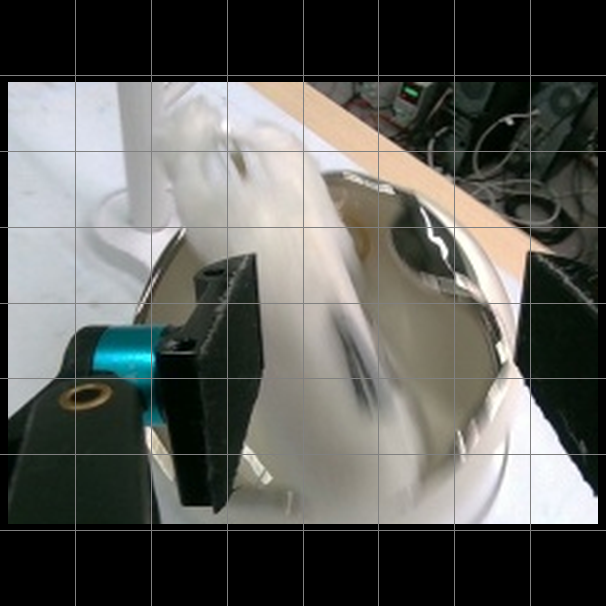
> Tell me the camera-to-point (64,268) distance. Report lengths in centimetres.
29.1
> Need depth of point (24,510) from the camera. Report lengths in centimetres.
5.5
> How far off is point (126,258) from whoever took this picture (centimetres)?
29.0
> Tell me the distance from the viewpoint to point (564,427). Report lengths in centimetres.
9.4
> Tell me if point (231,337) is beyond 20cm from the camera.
no
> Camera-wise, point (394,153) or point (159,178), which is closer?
point (159,178)
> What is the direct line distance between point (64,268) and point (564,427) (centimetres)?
26.3
